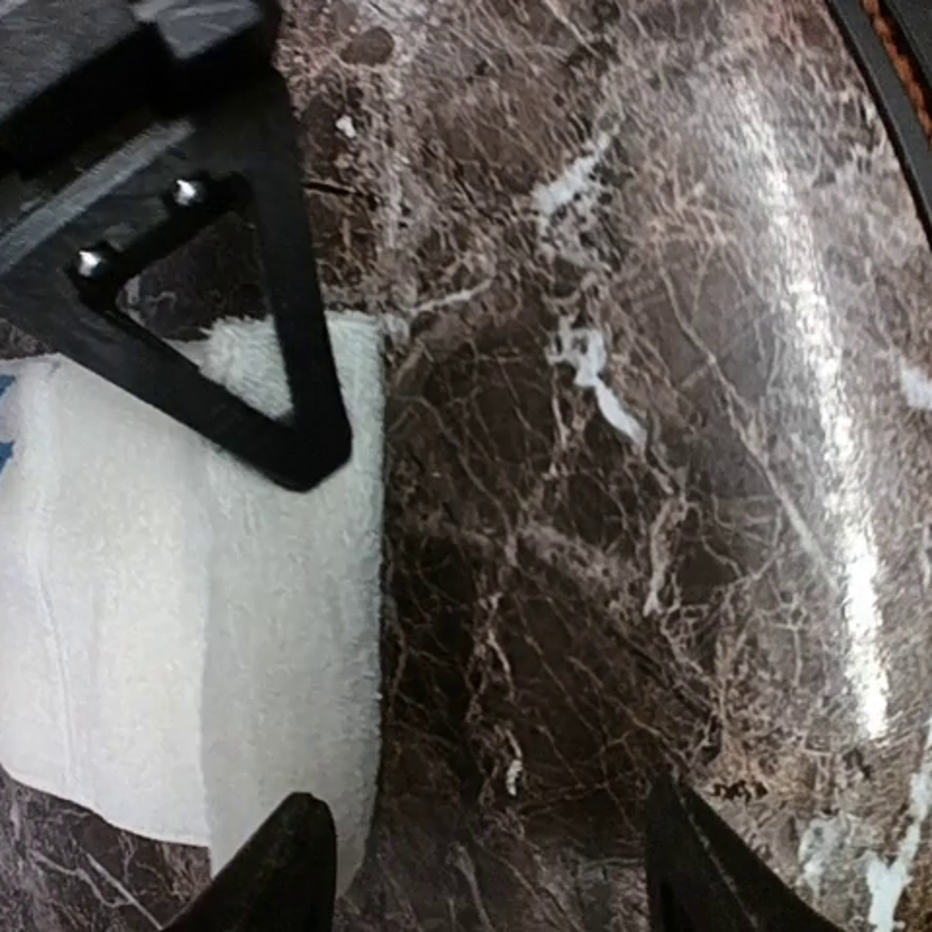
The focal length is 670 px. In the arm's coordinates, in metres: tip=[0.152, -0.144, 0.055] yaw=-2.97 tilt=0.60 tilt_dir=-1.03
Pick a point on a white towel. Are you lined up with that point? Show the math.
White towel: at (144, 626)
Where the gripper would land, going straight down: (539, 746)
Error right in the image ≈ -0.096 m
Error up in the image ≈ 0.025 m
Image right, in the arm's axes = (cos(yaw), sin(yaw)) = (cos(-2.97), sin(-2.97)) = (-0.985, -0.171)
Image up, in the arm's axes = (-sin(yaw), cos(yaw)) = (0.171, -0.985)
Move = error right · image right + error up · image up = -0.096 · (-0.985, -0.171) + 0.025 · (0.171, -0.985) = (0.099, -0.008) m
Target = tip + move = (0.152, -0.144) + (0.099, -0.008) = (0.251, -0.152) m
Length of the move = √(0.099² + (-0.008)²) = 0.099 m
Lined up (within 0.02 m)? 0.099 ≥ 0.02, so no
